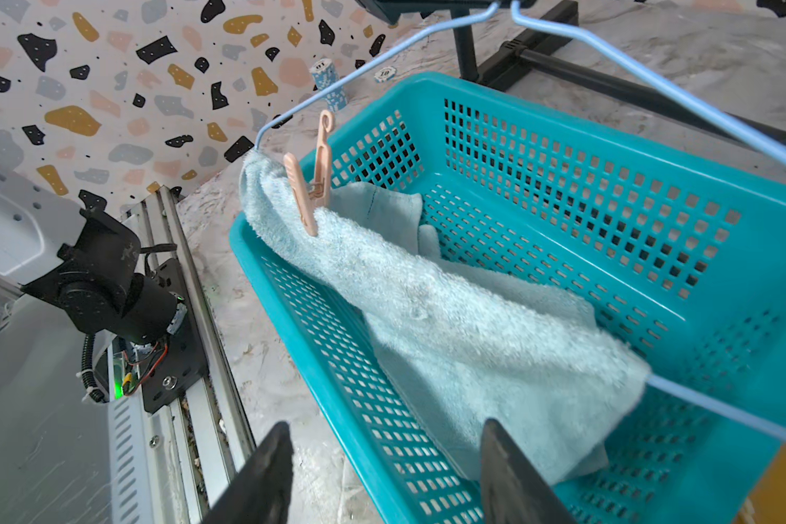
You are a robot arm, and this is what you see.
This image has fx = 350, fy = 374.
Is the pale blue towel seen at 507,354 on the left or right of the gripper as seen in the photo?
Easy: right.
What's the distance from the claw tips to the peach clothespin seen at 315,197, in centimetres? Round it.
I estimate 17cm.
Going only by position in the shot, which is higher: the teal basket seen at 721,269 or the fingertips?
The teal basket seen at 721,269 is higher in the shot.
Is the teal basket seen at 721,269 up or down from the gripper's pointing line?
Shift down.
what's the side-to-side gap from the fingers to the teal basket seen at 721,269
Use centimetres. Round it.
Something like 21cm right.
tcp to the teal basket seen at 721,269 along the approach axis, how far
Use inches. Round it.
5in ahead.
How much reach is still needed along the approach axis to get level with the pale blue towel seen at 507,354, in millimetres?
56mm more.
